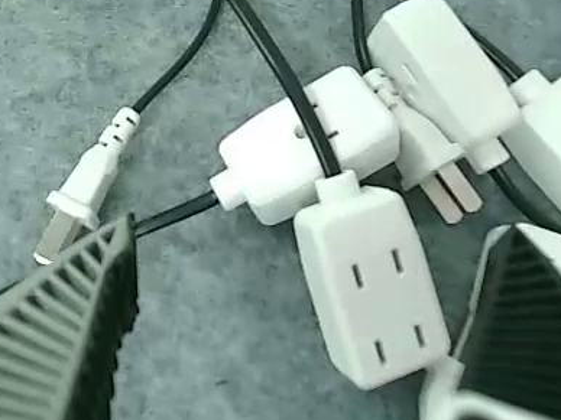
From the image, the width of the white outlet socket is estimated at 3.0 cm.
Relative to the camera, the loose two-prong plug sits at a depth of 18.0 cm.
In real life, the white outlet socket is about 4.4 cm long.
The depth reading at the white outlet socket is 15.8 cm.
